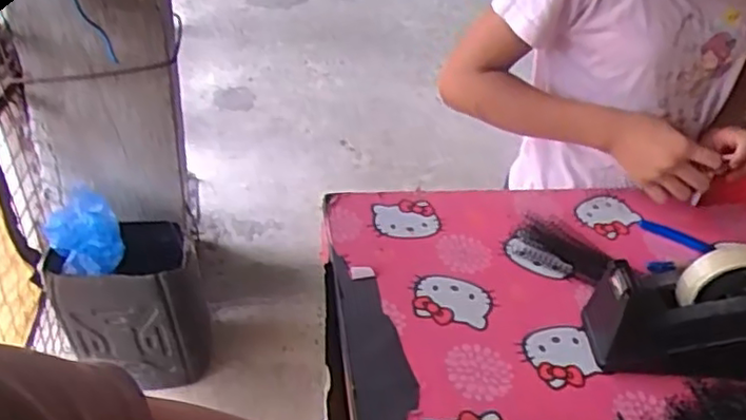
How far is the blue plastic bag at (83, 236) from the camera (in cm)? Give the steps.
Edge pixels: (83, 186), (83, 275)
Real span: about 19.3 cm
Apparent span = 275 - 186 = 89 px
Focal length: about 700 px
Depth = focal length * real span / apparent span = 700 * 19.3 / 89 = 151.8 cm
